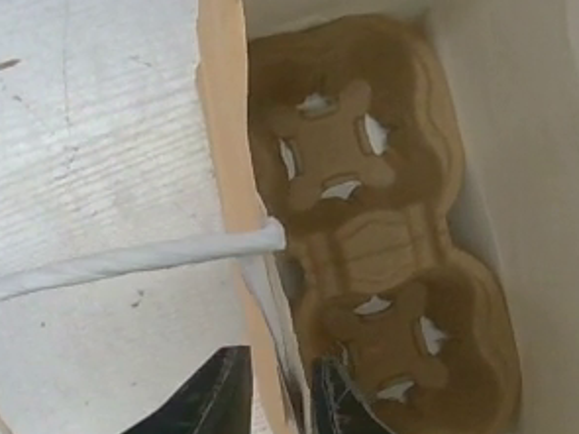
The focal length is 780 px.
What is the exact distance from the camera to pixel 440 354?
1.199ft

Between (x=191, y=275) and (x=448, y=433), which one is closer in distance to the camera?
(x=448, y=433)

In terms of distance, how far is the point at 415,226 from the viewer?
36.2 centimetres

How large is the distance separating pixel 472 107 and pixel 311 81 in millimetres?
73

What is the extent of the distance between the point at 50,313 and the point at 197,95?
0.131m

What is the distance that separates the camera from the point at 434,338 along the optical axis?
1.201 ft

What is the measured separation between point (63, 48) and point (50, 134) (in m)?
0.042

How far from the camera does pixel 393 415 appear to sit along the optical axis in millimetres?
362

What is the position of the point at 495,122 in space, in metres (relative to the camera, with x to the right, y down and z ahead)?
(0.088, -0.040, 0.332)

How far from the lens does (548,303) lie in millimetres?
320

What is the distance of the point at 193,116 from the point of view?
392 millimetres

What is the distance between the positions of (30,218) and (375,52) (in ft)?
0.607

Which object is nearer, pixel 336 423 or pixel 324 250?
pixel 336 423

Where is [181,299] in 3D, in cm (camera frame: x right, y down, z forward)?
(-5.5, 4.2, 39.2)

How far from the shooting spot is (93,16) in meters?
0.385

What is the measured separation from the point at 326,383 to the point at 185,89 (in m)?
0.290

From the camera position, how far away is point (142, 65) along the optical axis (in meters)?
0.388

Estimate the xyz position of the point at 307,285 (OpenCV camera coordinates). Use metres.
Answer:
(0.008, 0.032, 0.358)

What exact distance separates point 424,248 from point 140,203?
0.142 meters

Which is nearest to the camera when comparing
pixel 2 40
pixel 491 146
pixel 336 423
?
pixel 336 423

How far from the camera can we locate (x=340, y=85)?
36.0 cm

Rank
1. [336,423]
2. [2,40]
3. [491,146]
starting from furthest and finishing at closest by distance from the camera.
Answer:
[2,40]
[491,146]
[336,423]

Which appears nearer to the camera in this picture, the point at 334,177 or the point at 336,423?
the point at 336,423
